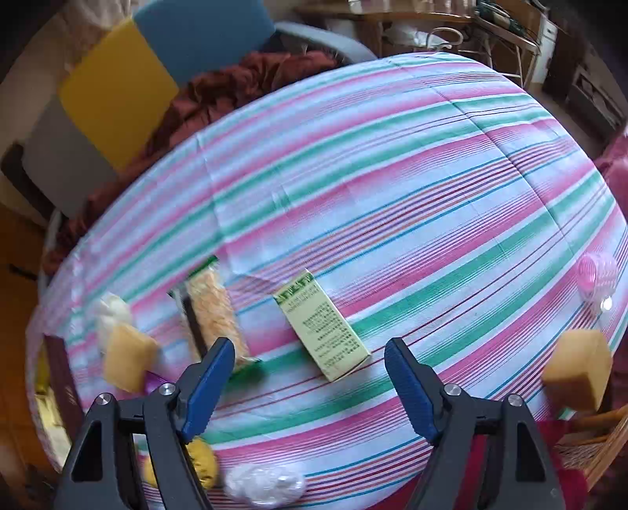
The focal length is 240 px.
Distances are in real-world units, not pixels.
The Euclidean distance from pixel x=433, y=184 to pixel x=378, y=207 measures 2.5 inches.
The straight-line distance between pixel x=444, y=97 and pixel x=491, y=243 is 9.1 inches.
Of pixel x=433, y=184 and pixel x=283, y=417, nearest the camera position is pixel x=283, y=417.
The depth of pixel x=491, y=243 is 6.6 inches.
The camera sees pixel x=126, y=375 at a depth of 6.1 inches.
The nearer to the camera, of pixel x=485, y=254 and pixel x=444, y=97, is pixel x=485, y=254.
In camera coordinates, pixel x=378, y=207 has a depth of 8.1 inches.
